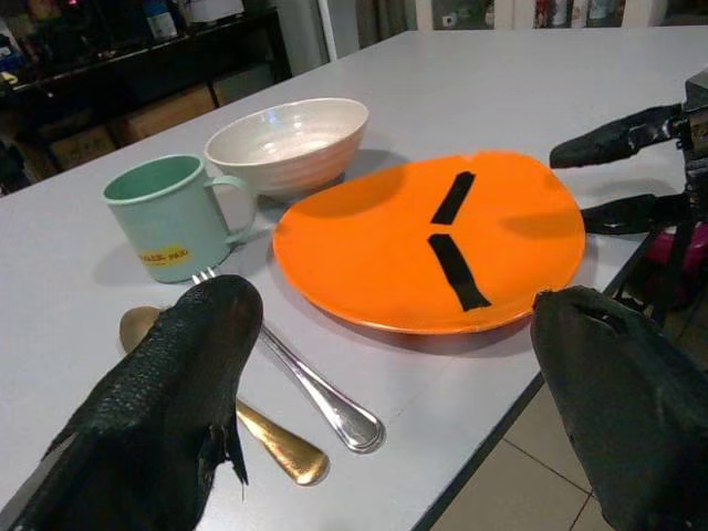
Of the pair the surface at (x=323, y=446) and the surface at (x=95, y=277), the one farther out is the surface at (x=95, y=277).
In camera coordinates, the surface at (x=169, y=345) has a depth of seven centimetres.
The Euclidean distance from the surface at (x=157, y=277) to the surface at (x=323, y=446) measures twenty-two centimetres.
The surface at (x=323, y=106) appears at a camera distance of forty-seven centimetres.
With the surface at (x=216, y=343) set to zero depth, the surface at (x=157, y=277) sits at thirty centimetres.
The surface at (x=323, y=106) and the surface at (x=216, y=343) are forty-three centimetres apart.
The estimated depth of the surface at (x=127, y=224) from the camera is thirty-four centimetres.
